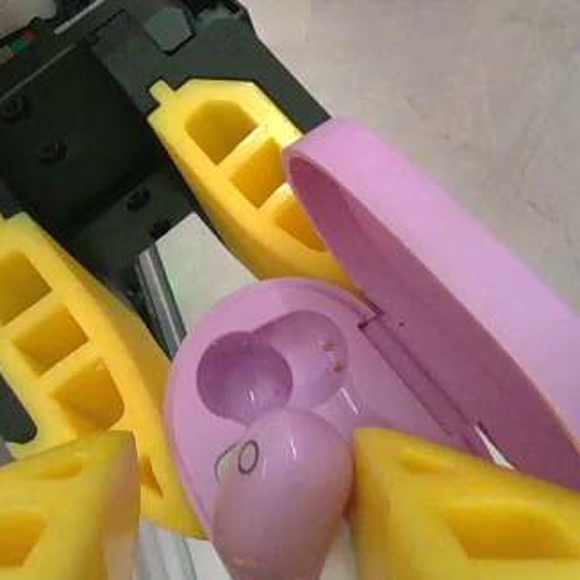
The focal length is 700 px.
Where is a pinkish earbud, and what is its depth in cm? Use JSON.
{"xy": [288, 472], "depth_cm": 8.1}
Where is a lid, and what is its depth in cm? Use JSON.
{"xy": [518, 364], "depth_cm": 6.6}
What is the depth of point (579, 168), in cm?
38.2
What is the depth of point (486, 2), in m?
0.46
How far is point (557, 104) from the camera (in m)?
0.40
